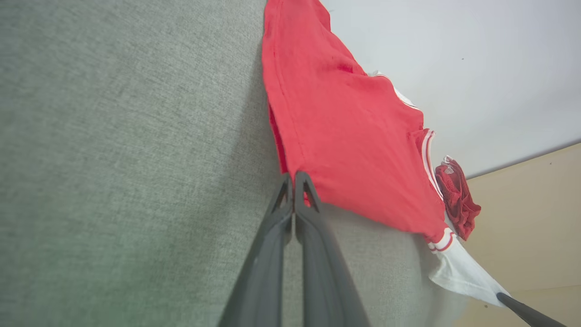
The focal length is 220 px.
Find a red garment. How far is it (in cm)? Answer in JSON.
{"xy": [463, 210], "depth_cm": 48.0}
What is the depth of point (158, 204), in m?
0.104
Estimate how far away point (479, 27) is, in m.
0.552
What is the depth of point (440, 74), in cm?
67.2
